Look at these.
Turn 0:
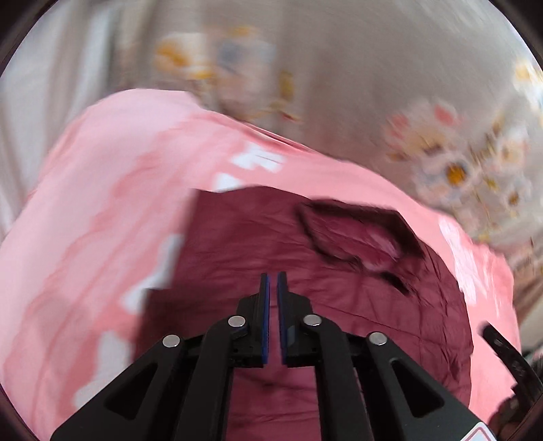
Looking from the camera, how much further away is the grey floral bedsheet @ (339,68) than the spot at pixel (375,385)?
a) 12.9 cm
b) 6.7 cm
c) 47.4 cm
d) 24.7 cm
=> d) 24.7 cm
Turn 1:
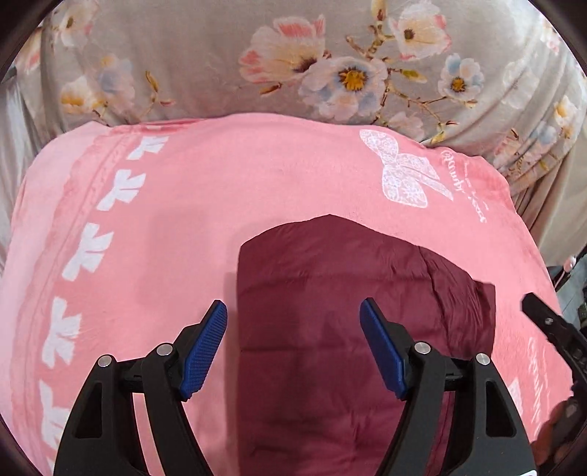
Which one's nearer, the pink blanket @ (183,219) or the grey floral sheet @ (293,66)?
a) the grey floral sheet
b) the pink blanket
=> b) the pink blanket
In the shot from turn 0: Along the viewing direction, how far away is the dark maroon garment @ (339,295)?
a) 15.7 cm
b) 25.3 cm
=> b) 25.3 cm
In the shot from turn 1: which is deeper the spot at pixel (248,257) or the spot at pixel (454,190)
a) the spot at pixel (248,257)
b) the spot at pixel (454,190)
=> b) the spot at pixel (454,190)
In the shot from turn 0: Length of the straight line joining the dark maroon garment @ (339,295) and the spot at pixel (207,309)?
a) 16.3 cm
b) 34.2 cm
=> a) 16.3 cm
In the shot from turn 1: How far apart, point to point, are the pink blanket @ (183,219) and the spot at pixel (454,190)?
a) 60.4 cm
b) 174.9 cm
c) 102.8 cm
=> a) 60.4 cm
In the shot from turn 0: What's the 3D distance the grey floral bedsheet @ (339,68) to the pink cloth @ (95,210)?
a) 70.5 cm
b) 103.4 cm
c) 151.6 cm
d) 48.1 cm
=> d) 48.1 cm
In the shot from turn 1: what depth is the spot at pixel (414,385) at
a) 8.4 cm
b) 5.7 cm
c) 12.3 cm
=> b) 5.7 cm
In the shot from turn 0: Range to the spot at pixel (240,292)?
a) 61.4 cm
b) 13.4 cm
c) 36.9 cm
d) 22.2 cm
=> d) 22.2 cm
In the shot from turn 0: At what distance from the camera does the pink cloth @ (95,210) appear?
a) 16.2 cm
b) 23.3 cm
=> b) 23.3 cm
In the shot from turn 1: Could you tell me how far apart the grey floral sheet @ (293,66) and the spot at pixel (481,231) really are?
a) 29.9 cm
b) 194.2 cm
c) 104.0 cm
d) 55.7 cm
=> d) 55.7 cm
